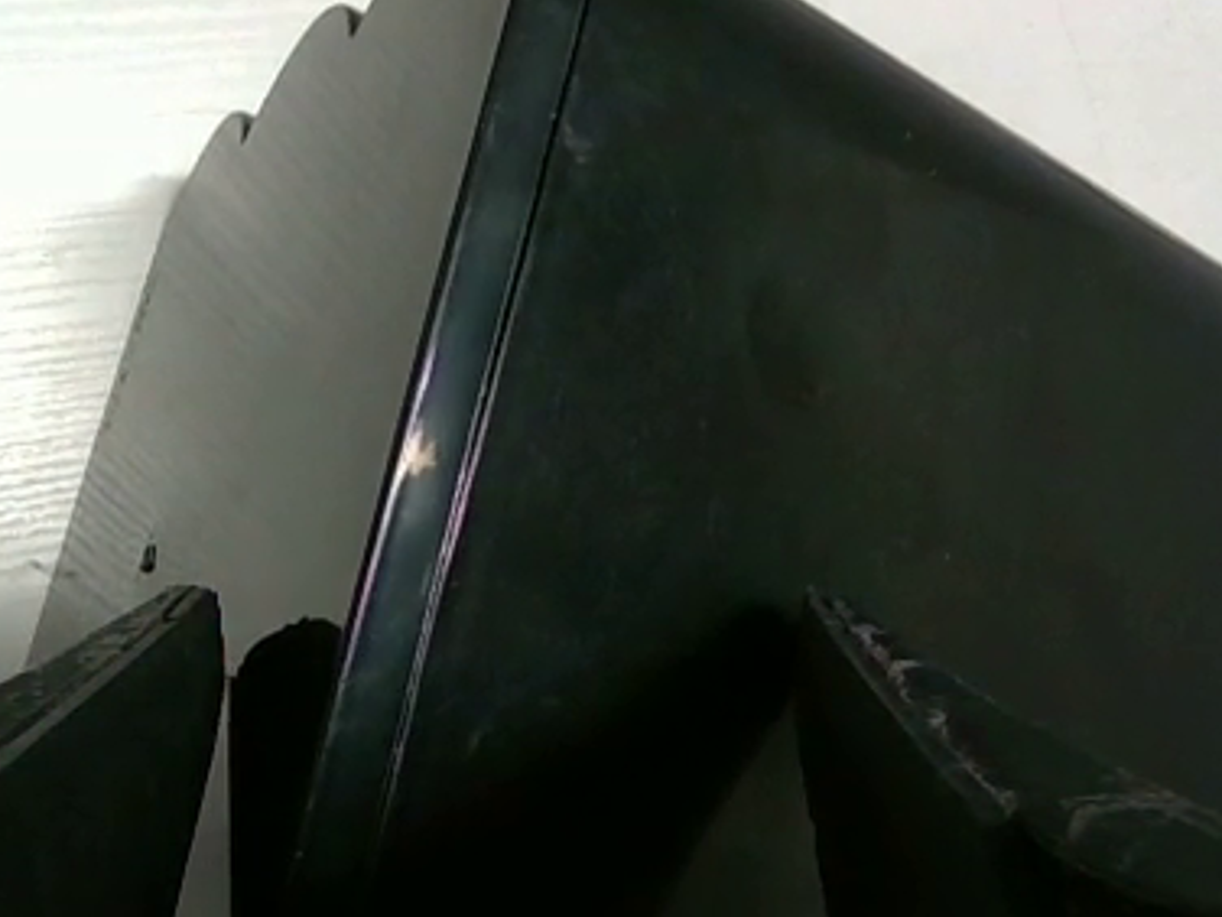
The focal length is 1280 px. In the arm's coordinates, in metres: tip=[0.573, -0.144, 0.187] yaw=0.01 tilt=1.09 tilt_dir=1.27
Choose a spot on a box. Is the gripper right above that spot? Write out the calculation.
Box: at (901, 398)
Going straight down, the gripper lands at: (501, 617)
Gap right in the picture ≈ 0.043 m
Gap up in the picture ≈ 0.027 m
Picture right, in the arm's axes = (cos(yaw), sin(yaw)) = (cos(0.01), sin(0.01)) = (1.000, 0.010)
Picture up, in the arm's axes = (-sin(yaw), cos(yaw)) = (-0.010, 1.000)
Move = gap right × picture right + gap up × picture up = 0.043 × (1.000, 0.010) + 0.027 × (-0.010, 1.000) = (0.043, 0.027) m
New position = tip + move = (0.573, -0.144) + (0.043, 0.027) = (0.616, -0.117) m
Length of the move = √(0.043² + 0.027²) = 0.051 m
Lined up (within 0.02 m)? 0.051 ≥ 0.02, so no
